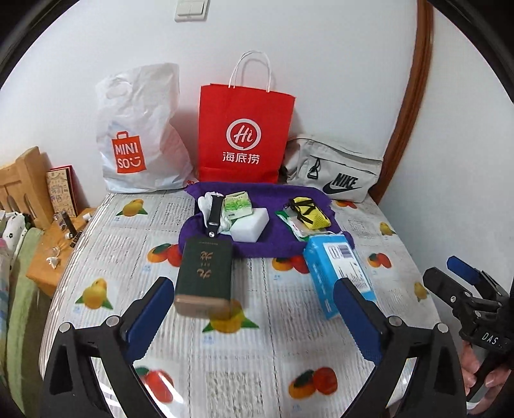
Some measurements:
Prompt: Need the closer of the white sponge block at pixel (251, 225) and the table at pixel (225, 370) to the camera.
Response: table

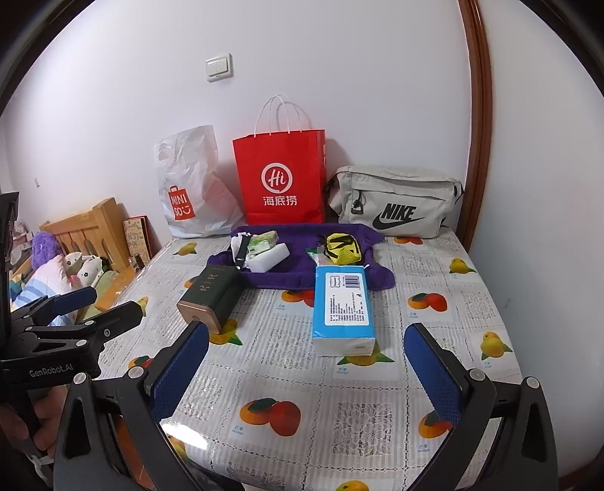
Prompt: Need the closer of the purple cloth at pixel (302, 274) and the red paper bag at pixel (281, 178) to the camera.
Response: purple cloth

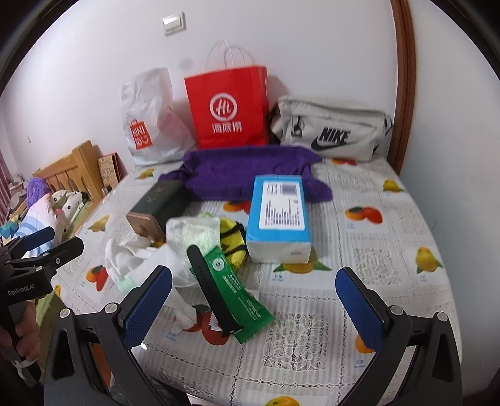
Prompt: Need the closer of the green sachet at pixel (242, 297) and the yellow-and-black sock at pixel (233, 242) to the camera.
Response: green sachet

